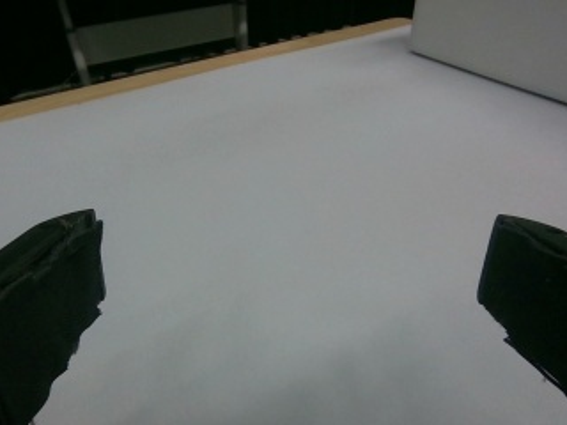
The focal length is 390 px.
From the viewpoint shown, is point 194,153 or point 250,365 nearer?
point 250,365

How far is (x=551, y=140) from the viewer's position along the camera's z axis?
340mm

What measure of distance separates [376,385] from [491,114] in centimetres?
30.7

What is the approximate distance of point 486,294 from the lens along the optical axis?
0.092 m

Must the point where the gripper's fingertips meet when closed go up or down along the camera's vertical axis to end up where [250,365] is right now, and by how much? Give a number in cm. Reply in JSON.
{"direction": "down", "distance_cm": 6.3}

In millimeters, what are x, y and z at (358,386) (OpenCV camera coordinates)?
(33, 77, 171)

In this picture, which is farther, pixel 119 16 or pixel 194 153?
pixel 119 16

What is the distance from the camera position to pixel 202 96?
0.398 meters

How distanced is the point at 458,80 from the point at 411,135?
0.149m

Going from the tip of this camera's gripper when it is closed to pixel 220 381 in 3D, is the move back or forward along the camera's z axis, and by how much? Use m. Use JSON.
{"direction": "forward", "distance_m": 0.056}

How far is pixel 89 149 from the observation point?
1.031ft

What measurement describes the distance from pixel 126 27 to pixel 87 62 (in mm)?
224

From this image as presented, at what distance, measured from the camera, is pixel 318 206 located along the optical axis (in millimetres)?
266

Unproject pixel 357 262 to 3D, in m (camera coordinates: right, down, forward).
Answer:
(0.042, 0.029, 0.227)

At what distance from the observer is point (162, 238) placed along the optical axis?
23.7 cm

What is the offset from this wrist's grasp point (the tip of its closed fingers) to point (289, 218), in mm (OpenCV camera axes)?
(2, -4, 141)

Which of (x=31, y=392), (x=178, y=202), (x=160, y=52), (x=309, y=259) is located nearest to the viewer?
(x=31, y=392)

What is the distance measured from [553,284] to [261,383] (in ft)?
0.424

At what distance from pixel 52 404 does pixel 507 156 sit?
0.346 meters

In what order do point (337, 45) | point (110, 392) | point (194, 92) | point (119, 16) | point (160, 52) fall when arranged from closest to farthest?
point (110, 392) < point (194, 92) < point (337, 45) < point (119, 16) < point (160, 52)

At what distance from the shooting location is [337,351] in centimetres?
18.4

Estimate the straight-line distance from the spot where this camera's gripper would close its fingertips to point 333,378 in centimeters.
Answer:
9.2

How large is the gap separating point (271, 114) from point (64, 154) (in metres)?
0.187

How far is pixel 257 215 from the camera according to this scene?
256mm

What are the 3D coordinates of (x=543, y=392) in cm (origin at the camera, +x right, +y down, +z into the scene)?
(11.2, 7.8, 17.4)

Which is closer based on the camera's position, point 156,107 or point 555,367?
point 555,367

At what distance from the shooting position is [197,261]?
0.224m
